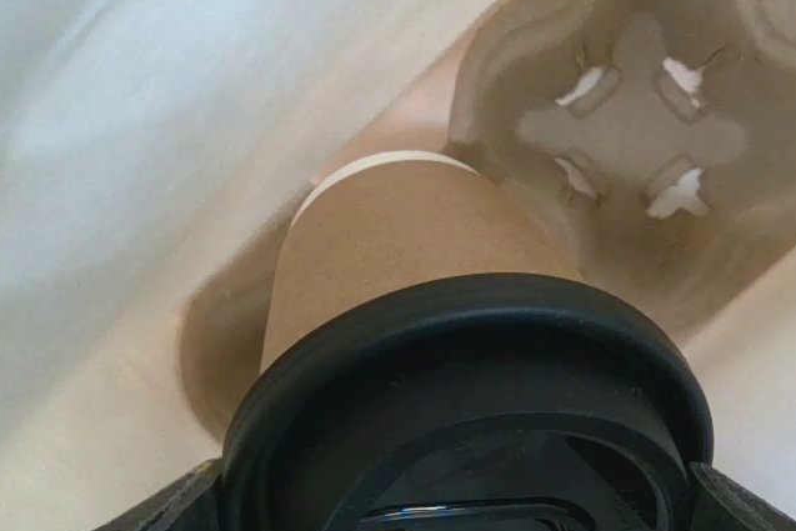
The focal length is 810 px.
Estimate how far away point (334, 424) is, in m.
0.121
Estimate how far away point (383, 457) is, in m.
0.113
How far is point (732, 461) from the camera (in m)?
0.265
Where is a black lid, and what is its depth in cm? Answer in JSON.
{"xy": [469, 434], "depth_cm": 11.4}
